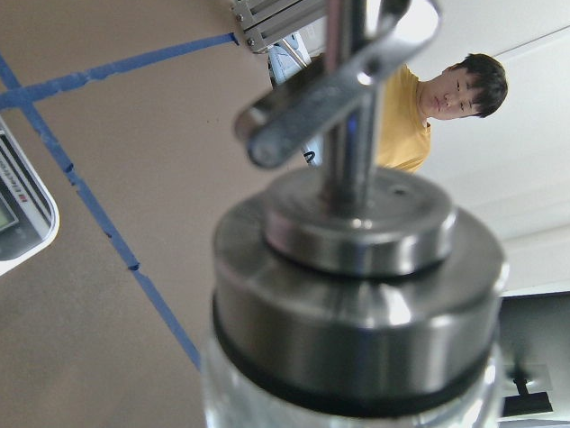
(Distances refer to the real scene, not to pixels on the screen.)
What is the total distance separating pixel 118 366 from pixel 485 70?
1.37 meters

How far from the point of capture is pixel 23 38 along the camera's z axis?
10.37 inches

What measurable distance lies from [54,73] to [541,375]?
1036 millimetres

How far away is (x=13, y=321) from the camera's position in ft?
0.69

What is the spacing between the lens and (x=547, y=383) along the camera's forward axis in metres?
0.90

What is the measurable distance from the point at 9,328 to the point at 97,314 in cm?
5.2

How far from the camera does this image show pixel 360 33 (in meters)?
0.14

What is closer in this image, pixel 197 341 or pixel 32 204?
pixel 32 204

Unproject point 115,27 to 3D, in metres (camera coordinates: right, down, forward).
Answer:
(-0.140, -0.154, 0.344)

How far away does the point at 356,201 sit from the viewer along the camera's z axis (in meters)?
0.18

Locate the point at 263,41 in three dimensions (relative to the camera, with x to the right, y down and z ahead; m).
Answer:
(-0.029, -0.233, 0.562)

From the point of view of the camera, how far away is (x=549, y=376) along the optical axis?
34.95 inches

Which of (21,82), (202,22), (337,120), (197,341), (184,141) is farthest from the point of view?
(202,22)

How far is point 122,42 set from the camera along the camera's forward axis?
0.35 metres

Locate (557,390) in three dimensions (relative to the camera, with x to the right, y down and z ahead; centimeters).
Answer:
(60.1, 38.9, 91.1)

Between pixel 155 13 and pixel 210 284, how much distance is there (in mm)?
264

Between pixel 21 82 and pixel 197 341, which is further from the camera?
pixel 197 341

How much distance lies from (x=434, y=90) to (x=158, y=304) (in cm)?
138.6

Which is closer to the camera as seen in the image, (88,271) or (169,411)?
(88,271)

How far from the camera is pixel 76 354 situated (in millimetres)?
235

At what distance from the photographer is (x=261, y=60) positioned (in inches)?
23.69

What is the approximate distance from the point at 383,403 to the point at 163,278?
0.20 metres

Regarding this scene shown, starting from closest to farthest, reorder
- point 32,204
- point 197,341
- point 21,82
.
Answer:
point 32,204
point 21,82
point 197,341
